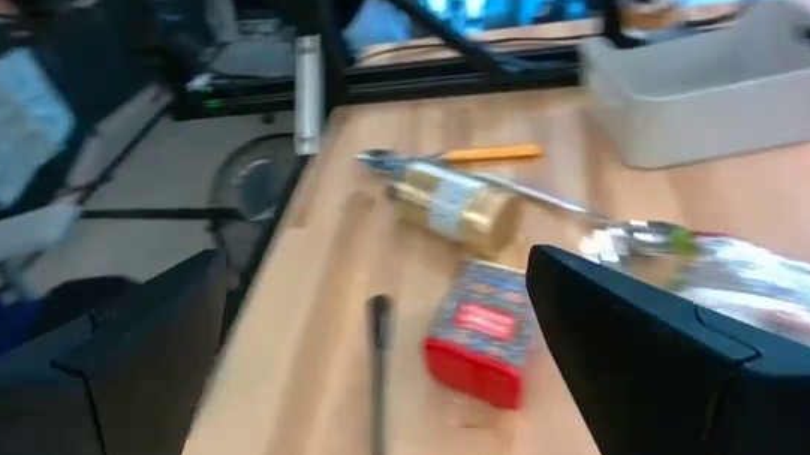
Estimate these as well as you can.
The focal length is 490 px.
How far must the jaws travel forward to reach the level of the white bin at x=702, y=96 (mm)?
293 mm
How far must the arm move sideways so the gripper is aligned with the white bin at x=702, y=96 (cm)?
Right: 27.8 cm
